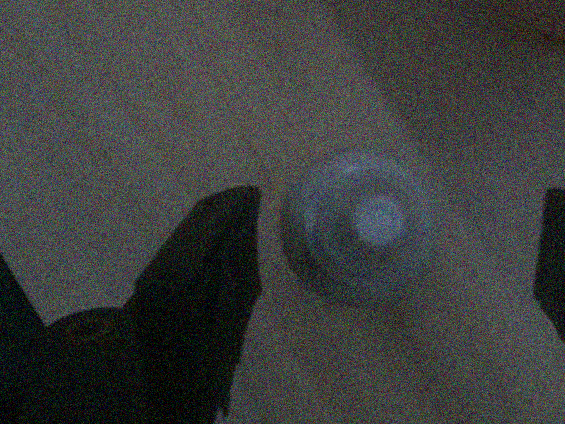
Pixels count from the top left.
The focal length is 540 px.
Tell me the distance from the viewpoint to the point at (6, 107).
Depth: 0.16 meters.

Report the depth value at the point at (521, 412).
About 0.15 meters.

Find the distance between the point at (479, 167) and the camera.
Depth: 0.15 meters.

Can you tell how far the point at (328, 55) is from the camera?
Close to 0.15 meters.

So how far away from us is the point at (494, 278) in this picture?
It's roughly 0.15 meters from the lens.

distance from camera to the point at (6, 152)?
It's 0.16 meters away.

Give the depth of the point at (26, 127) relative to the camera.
About 0.16 meters from the camera.

